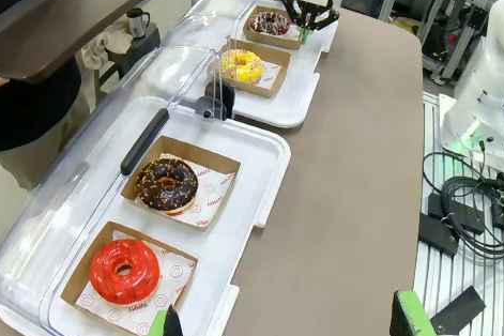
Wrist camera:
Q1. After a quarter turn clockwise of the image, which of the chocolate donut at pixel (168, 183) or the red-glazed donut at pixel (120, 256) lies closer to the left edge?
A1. the red-glazed donut

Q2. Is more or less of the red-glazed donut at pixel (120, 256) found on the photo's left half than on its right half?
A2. more

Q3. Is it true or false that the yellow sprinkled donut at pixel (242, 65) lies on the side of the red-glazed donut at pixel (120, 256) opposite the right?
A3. false

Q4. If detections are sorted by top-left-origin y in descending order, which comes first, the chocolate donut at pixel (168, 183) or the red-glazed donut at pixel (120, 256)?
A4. the red-glazed donut

